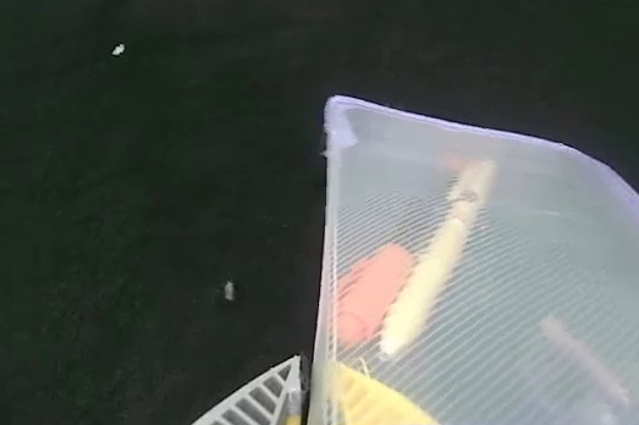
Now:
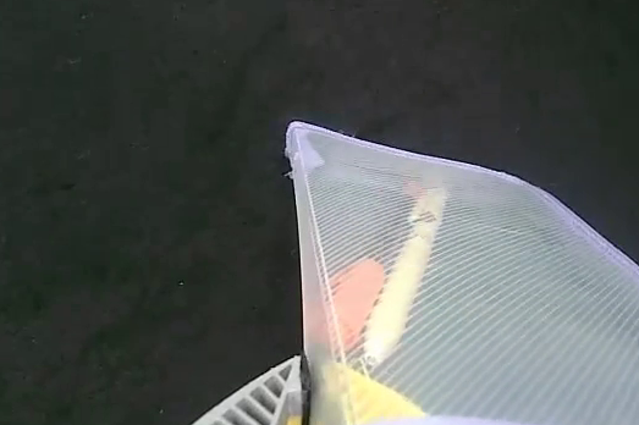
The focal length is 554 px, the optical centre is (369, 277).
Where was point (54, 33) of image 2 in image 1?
out of view
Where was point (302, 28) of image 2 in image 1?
out of view
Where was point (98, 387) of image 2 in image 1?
out of view
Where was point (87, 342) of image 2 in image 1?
out of view
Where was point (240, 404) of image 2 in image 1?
on the gripper
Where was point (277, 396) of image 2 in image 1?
on the gripper
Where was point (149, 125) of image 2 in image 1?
out of view
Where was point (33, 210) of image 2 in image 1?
out of view
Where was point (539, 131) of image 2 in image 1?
out of view
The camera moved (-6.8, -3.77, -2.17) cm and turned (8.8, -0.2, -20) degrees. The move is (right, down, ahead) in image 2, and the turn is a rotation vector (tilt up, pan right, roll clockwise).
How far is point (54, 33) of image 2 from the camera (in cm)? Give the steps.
In image 1: out of view, so can't triangulate
Estimated depth ≈ 25.5 cm
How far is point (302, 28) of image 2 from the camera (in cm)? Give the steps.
In image 1: out of view, so can't triangulate
Estimated depth ≈ 27.7 cm
